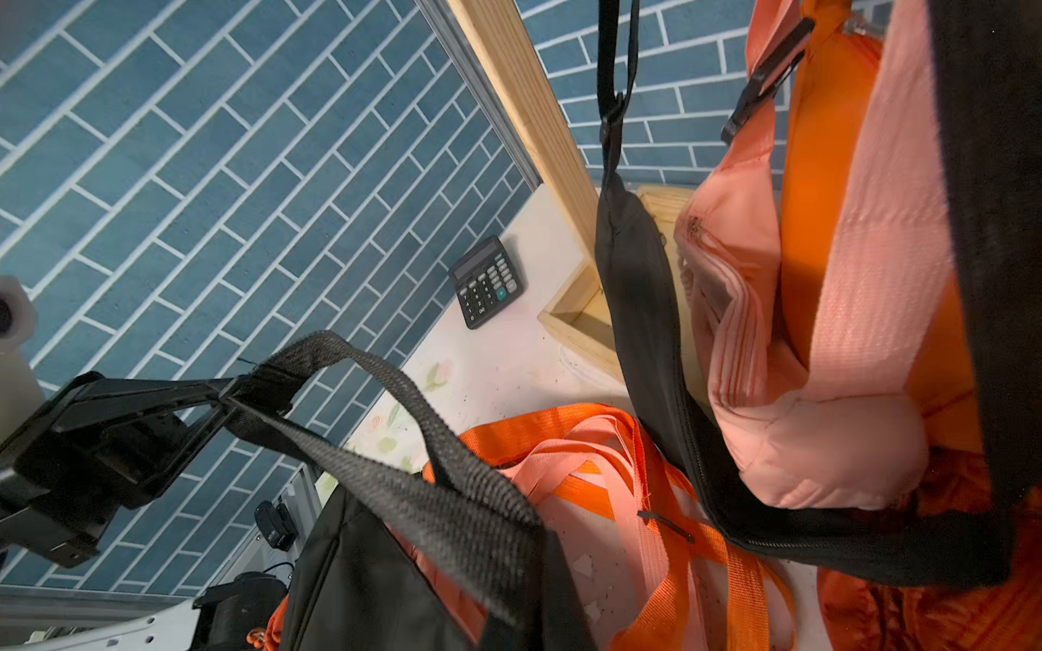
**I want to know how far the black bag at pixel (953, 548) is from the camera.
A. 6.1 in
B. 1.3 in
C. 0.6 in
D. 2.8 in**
A.

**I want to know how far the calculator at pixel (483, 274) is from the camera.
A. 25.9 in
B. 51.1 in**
A.

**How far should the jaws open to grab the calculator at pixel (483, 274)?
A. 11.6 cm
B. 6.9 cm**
A.

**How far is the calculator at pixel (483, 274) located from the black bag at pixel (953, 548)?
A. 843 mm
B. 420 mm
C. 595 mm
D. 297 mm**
C.

